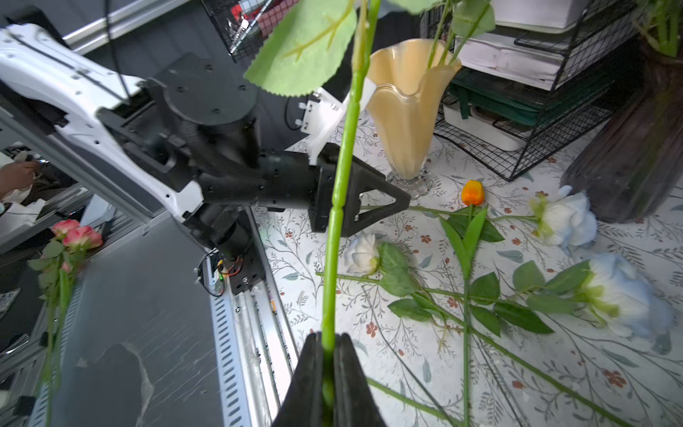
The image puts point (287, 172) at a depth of 222 mm.
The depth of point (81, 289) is 607 mm.
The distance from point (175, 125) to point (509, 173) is 514 mm.
